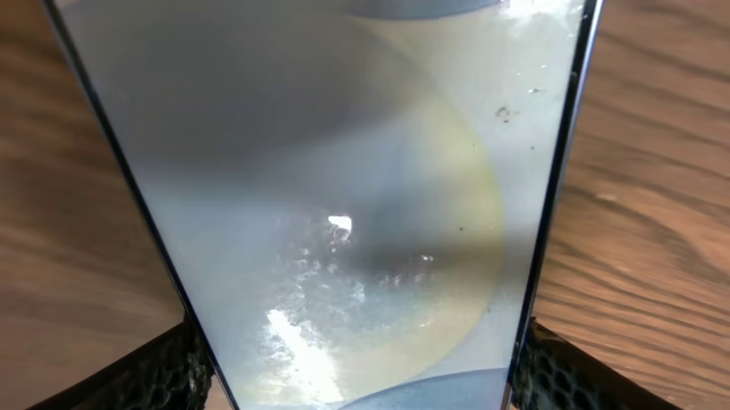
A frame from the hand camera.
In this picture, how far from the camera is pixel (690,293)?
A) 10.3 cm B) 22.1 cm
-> A
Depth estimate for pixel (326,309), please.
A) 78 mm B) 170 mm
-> A
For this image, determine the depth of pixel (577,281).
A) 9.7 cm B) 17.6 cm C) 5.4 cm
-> A
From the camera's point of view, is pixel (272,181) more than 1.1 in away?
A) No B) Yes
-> B
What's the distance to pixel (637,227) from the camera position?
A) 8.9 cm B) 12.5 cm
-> A
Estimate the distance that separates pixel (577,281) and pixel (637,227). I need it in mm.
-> 20 mm.
